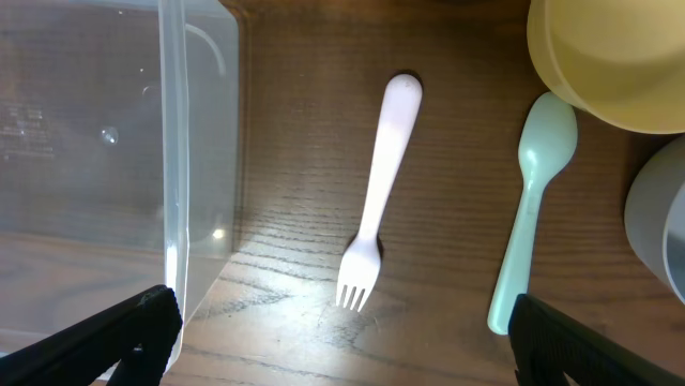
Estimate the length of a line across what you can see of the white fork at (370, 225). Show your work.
Actual size ≈ 15.7 cm
Edges: (350, 307), (408, 75)
Size in the image = √((408 − 350)² + (307 − 75)²) = 239 px
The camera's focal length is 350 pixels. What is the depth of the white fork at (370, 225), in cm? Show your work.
Depth = focal length × actual size ÷ size in the image = 350 × 15.7 ÷ 239 = 23.0 cm
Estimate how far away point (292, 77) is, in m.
0.212
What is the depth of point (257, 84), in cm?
21.4
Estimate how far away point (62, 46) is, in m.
0.216
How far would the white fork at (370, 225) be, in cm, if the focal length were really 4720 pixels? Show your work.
Depth = focal length × actual size ÷ size in the image = 4720 × 15.7 ÷ 239 = 310.1 cm
